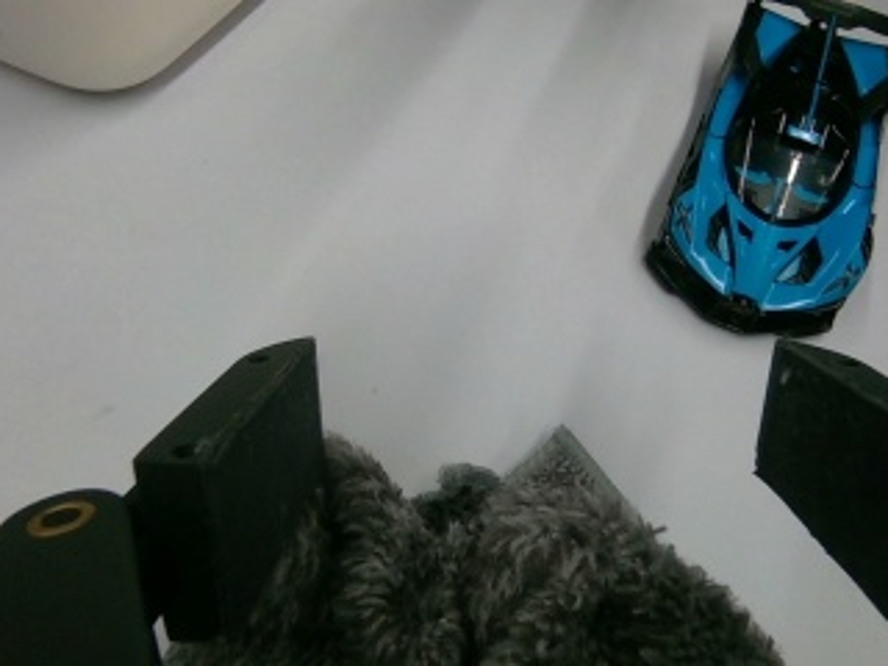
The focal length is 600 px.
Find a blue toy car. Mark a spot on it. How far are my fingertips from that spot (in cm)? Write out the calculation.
Where the fingertips would meet: pixel (539, 373), depth ≈ 11.4 cm
Blue toy car: pixel (758, 251), depth ≈ 19.9 cm
Forward = object depth - fingertip depth = 19.9 - 11.4 = 8.5 cm
Right of the fingertips ≈ 8.0 cm
Down from the fingertips ≈ -3.5 cm
Distance = √(forward² + right² + down²) = √(8.5² + 8.0² + (-3.5)²) = 12.2 cm
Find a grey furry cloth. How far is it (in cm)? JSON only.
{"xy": [400, 581], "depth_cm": 9.0}
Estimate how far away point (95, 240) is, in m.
0.211
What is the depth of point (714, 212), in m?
0.204
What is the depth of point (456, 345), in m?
0.200
